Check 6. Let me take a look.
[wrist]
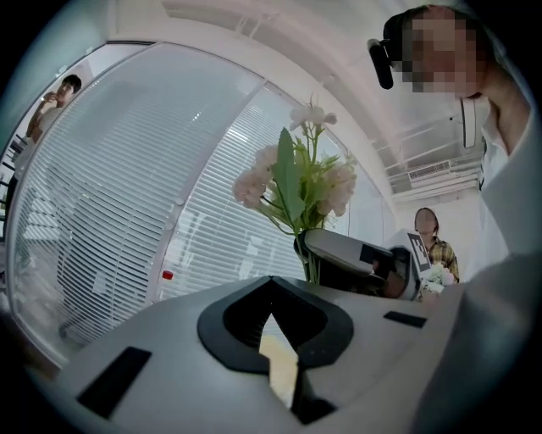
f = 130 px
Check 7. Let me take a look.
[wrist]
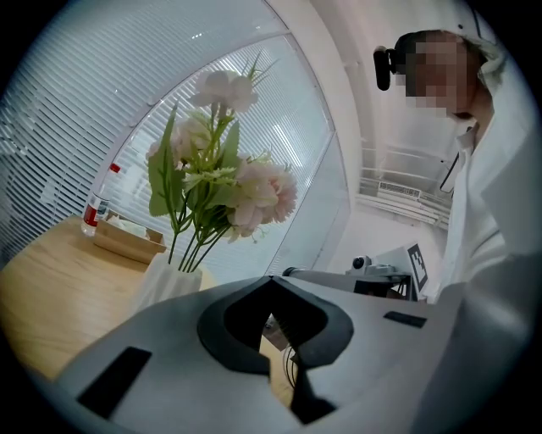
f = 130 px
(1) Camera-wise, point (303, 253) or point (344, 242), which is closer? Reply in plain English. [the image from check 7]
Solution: That's point (303, 253).
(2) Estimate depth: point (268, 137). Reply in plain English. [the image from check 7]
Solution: Looks like 0.66 meters.
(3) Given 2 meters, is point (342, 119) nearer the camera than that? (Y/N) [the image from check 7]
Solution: Y
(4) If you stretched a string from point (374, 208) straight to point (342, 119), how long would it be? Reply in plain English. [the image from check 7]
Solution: That's roughly 2.34 meters.
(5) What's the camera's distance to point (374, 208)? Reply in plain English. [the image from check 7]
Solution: I'd estimate 2.59 meters.
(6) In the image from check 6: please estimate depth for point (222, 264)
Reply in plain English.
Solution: Looks like 0.47 meters.
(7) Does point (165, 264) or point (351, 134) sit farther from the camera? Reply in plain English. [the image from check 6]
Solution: Point (351, 134) is the farther one.
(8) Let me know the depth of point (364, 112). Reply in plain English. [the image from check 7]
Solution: Point (364, 112) sits about 1.50 meters away.
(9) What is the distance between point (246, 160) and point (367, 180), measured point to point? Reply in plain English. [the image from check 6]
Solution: That's roughly 1.56 meters.
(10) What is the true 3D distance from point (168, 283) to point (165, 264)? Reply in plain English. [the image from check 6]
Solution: Around 0.07 meters.
